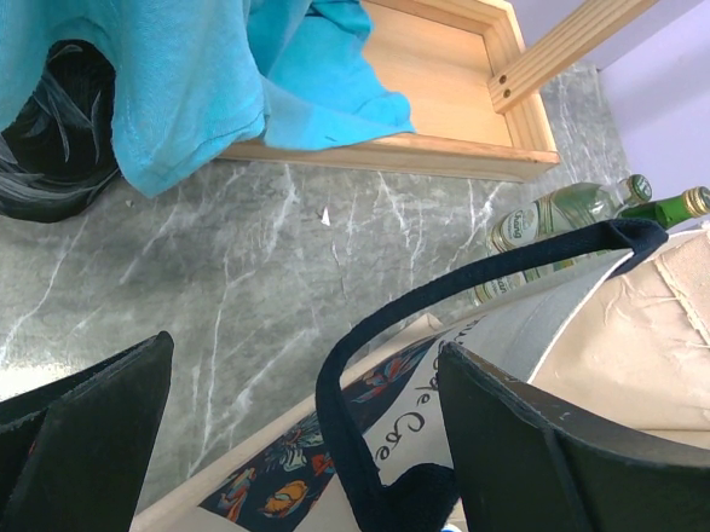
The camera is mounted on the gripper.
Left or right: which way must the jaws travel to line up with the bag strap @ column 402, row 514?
right

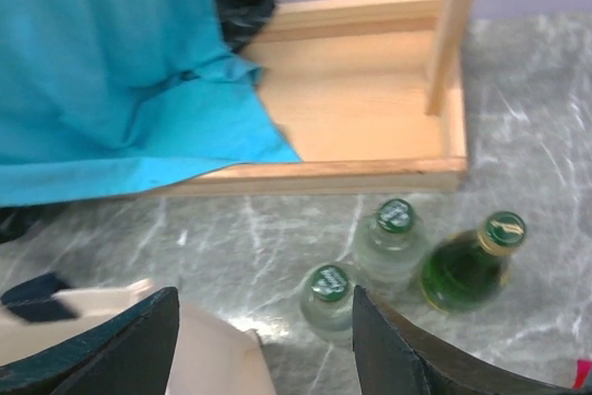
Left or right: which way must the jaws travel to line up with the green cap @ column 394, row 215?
right

